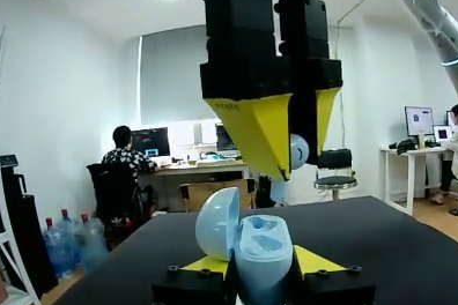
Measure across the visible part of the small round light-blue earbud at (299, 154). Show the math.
True span ≈ 1.3 cm
Edges: (299, 135), (299, 166)
Apparent span = 166 - 135 = 31 px
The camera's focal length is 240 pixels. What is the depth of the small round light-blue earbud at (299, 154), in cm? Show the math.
Distance from the camera = focal length · true span / apparent span = 240 · 1.3 / 31 = 10.1 cm
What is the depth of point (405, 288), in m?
0.251
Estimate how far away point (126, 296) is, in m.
0.272
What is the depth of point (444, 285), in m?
0.225
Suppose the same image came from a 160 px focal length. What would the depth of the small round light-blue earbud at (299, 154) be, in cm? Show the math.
Distance from the camera = focal length · true span / apparent span = 160 · 1.3 / 31 = 6.7 cm
